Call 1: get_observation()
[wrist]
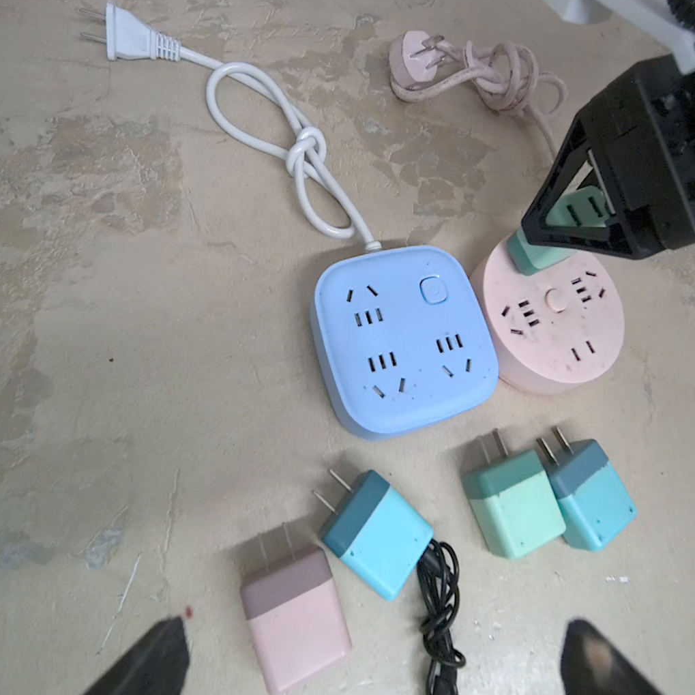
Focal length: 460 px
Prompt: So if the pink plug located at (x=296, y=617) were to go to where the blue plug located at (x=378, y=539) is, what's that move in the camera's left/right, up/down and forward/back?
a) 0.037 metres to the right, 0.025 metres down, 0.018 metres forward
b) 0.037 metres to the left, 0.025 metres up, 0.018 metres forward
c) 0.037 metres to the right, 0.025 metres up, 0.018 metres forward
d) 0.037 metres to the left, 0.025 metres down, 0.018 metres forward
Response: c) 0.037 metres to the right, 0.025 metres up, 0.018 metres forward

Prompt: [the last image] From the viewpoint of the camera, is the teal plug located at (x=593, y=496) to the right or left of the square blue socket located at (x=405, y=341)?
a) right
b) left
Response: a) right

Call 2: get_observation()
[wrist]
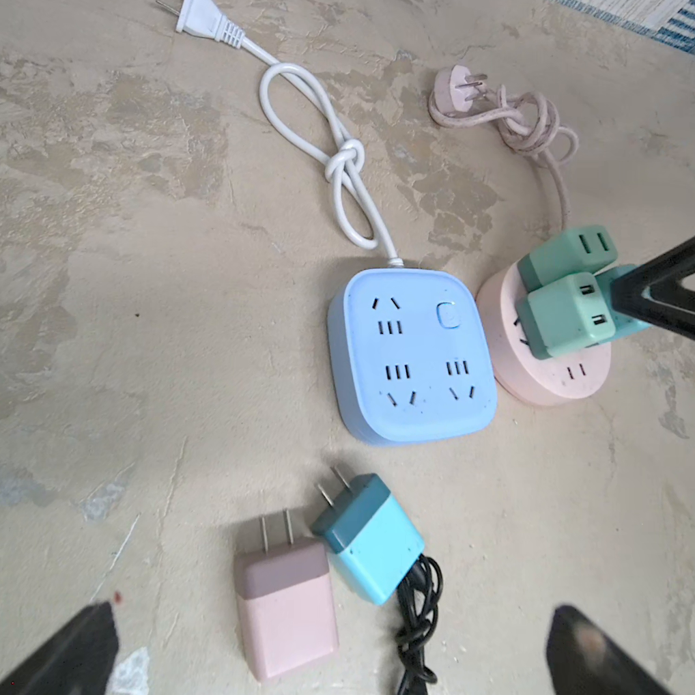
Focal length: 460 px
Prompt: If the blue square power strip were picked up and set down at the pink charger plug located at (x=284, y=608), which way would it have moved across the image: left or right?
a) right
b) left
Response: b) left

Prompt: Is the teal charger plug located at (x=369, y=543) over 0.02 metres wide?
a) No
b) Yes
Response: b) Yes

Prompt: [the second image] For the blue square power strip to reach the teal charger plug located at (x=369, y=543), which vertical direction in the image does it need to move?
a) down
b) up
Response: a) down

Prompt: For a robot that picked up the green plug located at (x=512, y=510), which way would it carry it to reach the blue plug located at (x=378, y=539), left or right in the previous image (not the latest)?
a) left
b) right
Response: a) left

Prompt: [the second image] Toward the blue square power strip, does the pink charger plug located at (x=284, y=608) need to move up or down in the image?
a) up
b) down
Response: a) up

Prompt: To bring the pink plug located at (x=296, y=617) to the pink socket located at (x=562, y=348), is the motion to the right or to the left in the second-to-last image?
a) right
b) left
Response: a) right

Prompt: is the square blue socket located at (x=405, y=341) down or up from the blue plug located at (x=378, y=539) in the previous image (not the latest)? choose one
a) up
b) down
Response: a) up

